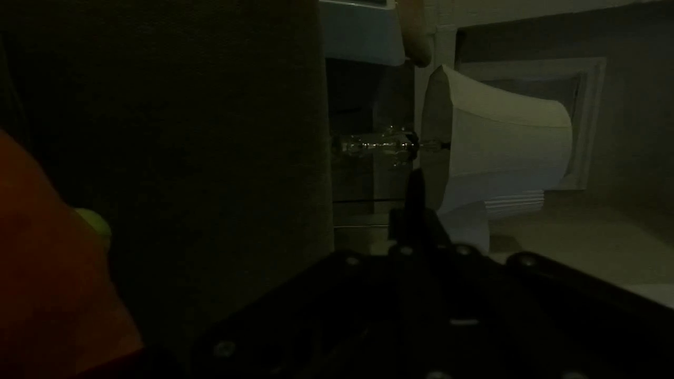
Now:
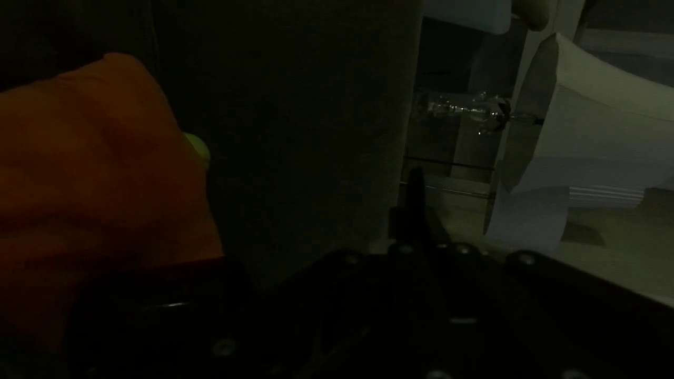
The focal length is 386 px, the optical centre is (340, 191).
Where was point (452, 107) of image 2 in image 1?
[364, 145]
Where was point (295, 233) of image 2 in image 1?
[230, 300]
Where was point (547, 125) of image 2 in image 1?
[454, 147]
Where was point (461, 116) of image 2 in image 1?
[373, 154]
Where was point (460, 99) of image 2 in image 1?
[370, 137]
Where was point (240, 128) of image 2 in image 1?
[145, 191]
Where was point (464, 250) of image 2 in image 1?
on the gripper
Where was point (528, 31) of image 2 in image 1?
[416, 69]
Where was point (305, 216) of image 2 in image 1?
[238, 278]
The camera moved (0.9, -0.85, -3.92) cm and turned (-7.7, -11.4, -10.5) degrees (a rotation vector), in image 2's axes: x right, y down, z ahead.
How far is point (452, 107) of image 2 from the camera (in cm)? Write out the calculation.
Match in image 1: (364, 145)
Lens distortion: small
With the camera's turn undone = (364, 145) rotated by (7.7, 11.4, 10.5) degrees = (458, 102)
Shift in x = 458 - 452 = 6 px, too small to triangulate
Depth ≈ 114.3 cm
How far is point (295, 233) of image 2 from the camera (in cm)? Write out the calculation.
Match in image 1: (230, 300)
Lens distortion: small
With the camera's turn undone = (230, 300) rotated by (7.7, 11.4, 10.5) degrees = (299, 229)
Shift in x = 299 - 295 = 4 px, too small to triangulate
Depth ≈ 51.5 cm
